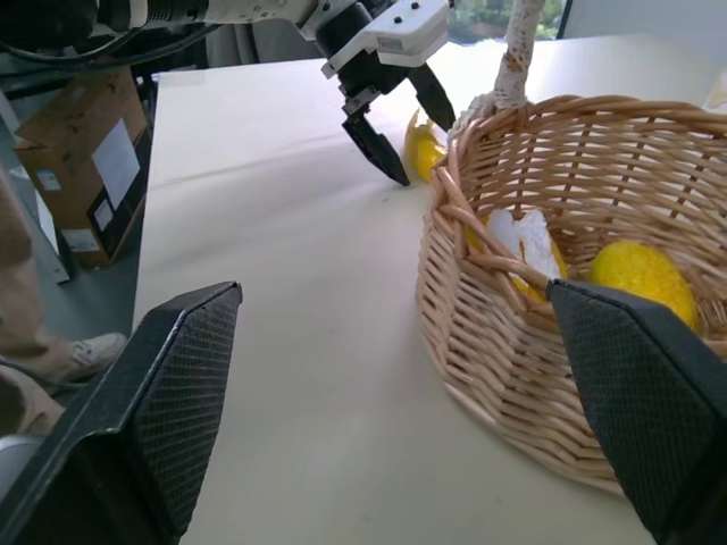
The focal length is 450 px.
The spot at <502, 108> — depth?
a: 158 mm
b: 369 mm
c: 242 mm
c
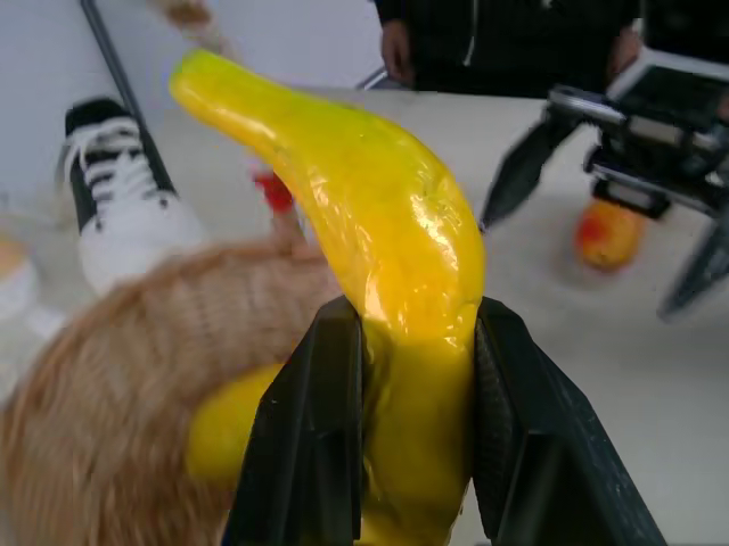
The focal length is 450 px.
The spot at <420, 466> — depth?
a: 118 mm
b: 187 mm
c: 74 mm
c
